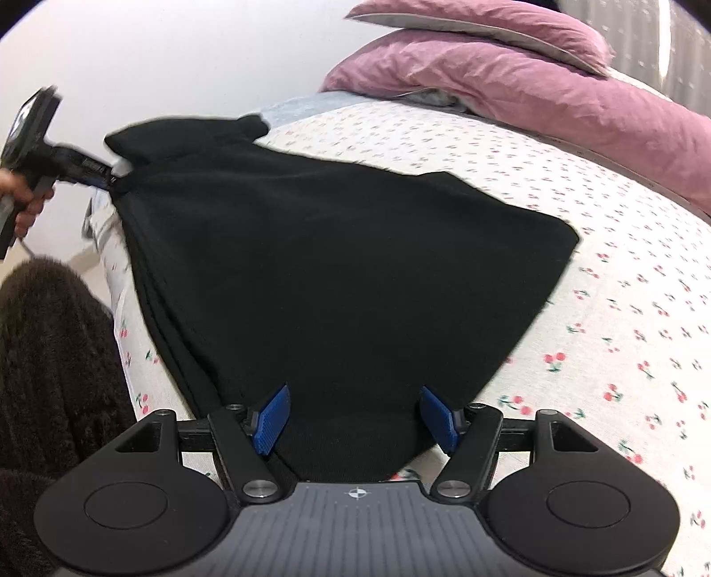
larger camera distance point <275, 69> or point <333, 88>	Point <275, 69>.
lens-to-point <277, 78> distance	118.1 centimeters.
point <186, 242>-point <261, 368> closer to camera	Point <261, 368>.
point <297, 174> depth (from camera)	34.6 centimeters.
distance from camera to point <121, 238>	33.3 centimeters.
